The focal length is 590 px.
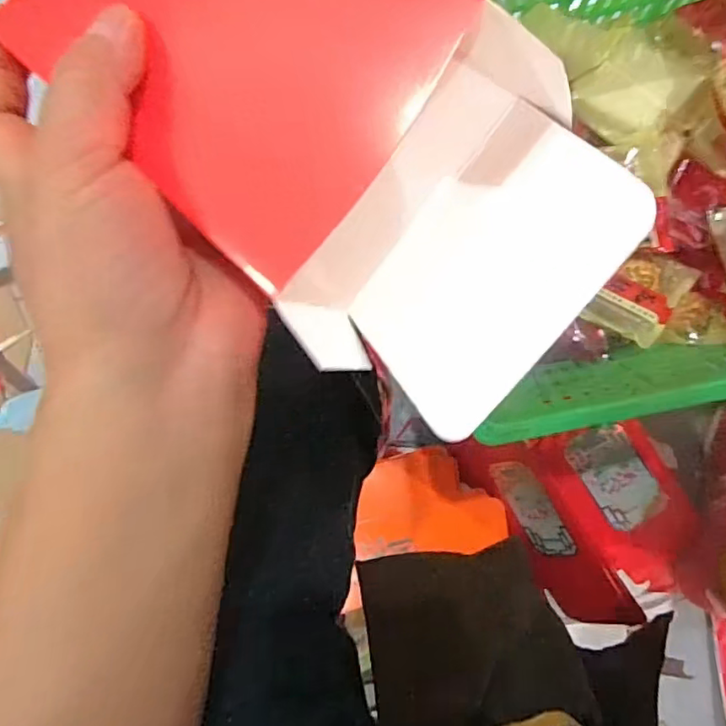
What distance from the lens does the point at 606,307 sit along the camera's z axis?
503 mm

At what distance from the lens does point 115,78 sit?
0.555 ft

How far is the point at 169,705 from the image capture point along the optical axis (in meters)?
0.19

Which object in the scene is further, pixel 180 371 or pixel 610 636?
pixel 610 636

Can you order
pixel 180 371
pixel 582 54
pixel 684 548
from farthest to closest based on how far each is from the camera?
pixel 684 548 → pixel 582 54 → pixel 180 371

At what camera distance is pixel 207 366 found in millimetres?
175

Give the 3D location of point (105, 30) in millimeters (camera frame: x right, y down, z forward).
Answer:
(-72, -95, 173)

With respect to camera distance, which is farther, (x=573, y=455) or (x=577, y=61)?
(x=573, y=455)

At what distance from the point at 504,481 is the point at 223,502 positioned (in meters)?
0.45

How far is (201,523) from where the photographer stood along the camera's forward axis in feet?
0.61

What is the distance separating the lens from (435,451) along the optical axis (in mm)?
638

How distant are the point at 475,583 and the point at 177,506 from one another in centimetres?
43.5

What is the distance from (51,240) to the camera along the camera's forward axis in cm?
16.5

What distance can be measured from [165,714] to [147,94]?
0.18 m

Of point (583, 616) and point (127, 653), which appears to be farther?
point (583, 616)

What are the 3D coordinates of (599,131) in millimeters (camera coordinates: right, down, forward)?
(217, -210, 497)

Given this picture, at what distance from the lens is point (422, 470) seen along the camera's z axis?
2.089ft

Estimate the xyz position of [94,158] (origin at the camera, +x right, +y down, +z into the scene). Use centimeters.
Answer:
(-6.9, -5.4, 16.2)

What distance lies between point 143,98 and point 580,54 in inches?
17.21

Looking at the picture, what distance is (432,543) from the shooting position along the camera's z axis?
24.90 inches

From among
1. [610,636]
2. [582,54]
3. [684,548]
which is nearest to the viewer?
[582,54]

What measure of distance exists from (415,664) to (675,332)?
1.203 feet

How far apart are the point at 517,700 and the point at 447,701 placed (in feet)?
0.21
